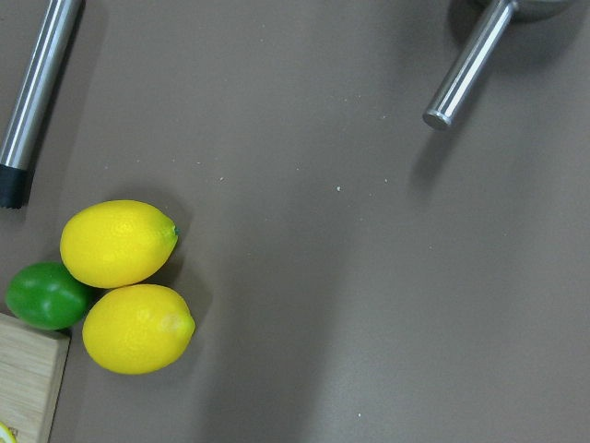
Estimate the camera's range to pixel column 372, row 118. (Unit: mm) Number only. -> 336
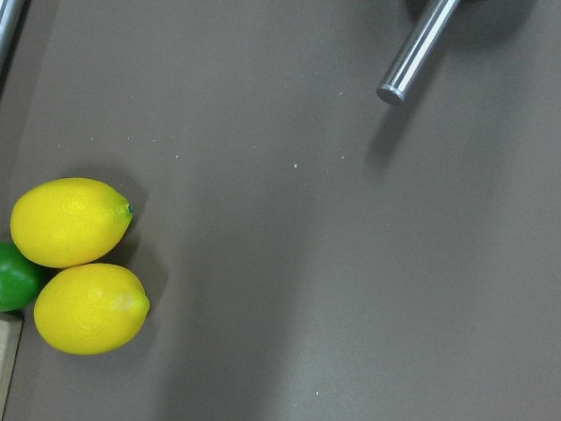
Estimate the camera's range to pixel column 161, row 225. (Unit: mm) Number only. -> 357
